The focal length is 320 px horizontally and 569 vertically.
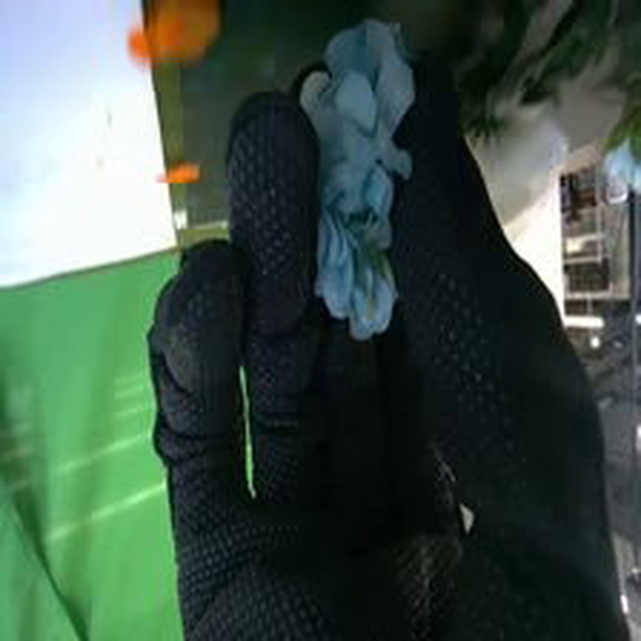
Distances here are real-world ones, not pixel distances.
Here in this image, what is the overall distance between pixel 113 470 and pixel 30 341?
336mm

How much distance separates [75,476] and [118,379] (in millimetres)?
214

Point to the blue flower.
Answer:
(359, 121)

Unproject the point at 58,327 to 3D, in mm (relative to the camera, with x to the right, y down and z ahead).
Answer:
(-858, 17, 1038)

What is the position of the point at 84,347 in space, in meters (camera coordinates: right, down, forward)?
(-0.797, 0.055, 1.067)

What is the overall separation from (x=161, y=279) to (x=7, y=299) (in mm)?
426

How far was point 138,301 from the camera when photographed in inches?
44.63

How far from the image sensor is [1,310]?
97.6cm

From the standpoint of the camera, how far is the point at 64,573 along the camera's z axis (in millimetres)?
1044

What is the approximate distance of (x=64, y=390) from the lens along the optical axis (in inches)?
41.08

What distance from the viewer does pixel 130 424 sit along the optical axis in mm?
1128

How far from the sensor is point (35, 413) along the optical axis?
100.8cm

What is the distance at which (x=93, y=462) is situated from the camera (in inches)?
42.54

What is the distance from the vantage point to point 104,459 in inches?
43.14

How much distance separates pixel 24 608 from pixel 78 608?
136 mm
